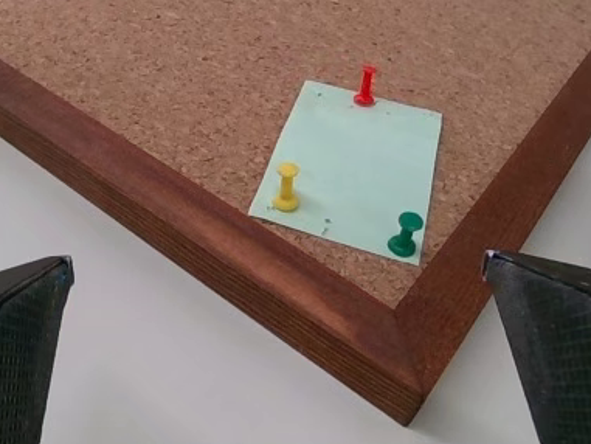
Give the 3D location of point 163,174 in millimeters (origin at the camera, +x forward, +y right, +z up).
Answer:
(180, -39, 14)

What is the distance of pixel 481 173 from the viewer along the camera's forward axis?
0.674 feet

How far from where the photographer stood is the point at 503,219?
18.8cm

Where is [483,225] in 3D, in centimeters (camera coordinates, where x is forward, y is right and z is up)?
(18.6, 5.4, -0.1)

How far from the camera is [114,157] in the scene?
0.181m

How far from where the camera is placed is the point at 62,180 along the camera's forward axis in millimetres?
189

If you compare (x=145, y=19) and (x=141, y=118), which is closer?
(x=141, y=118)

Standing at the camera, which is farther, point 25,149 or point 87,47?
point 87,47

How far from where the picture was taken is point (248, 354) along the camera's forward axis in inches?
6.26

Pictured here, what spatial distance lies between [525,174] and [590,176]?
45 millimetres

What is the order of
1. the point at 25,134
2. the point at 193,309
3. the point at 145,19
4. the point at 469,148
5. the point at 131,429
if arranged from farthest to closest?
the point at 145,19 > the point at 469,148 > the point at 25,134 > the point at 193,309 > the point at 131,429

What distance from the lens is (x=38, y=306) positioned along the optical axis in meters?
0.085

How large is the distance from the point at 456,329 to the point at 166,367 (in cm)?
7.3

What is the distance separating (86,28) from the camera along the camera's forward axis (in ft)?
0.757

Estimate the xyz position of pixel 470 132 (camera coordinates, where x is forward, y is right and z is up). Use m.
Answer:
(0.219, 0.060, 0.031)

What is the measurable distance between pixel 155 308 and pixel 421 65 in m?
0.146

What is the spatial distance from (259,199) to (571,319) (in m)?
0.108

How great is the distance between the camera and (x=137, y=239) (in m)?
0.179

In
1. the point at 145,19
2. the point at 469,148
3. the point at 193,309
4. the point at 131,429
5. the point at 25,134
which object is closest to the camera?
the point at 131,429

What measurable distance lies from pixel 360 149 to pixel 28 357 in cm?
14.2

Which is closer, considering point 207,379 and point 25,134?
point 207,379

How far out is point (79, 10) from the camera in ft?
0.784
